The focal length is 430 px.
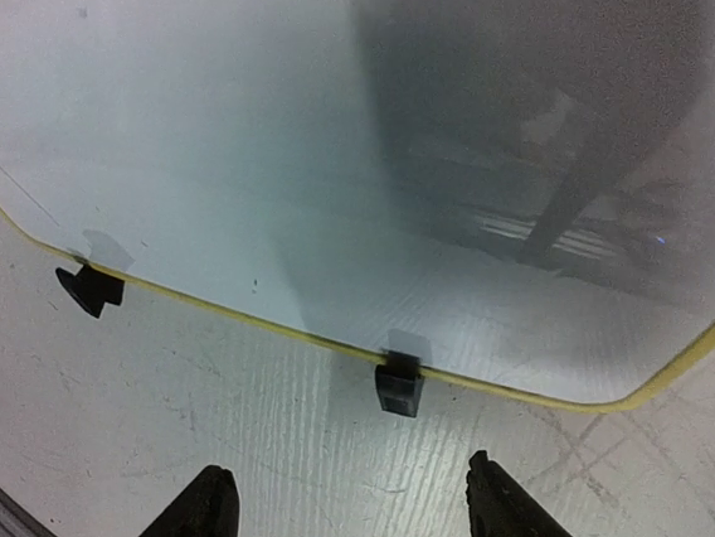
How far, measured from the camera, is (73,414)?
217 millimetres

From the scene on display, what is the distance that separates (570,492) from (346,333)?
116mm

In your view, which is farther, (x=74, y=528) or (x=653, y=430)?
(x=74, y=528)

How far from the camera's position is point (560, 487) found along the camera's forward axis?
5.85 inches

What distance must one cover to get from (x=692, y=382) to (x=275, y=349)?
0.584 feet

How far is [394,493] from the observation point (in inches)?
6.56

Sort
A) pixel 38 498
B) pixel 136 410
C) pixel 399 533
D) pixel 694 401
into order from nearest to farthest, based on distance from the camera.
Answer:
pixel 694 401 → pixel 399 533 → pixel 136 410 → pixel 38 498

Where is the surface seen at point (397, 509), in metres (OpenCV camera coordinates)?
(0.017, 0.103, 0.166)

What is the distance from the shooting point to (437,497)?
16.2 cm

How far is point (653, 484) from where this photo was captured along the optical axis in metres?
0.137

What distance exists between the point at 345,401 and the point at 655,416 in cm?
12.9

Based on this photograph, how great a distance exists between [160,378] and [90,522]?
13.8cm

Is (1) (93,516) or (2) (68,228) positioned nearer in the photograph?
(2) (68,228)

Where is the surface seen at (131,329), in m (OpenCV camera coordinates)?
(-0.118, 0.032, 0.204)

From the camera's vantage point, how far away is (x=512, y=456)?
0.508 ft

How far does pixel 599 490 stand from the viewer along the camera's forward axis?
144 millimetres

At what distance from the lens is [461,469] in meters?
0.160

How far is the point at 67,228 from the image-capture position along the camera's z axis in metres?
0.151

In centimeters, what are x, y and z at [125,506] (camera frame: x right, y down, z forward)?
(-13.8, 14.2, 20.6)

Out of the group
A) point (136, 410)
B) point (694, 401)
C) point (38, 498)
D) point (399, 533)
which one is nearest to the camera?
point (694, 401)

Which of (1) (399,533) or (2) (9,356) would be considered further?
(2) (9,356)

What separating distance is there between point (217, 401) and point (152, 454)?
58mm
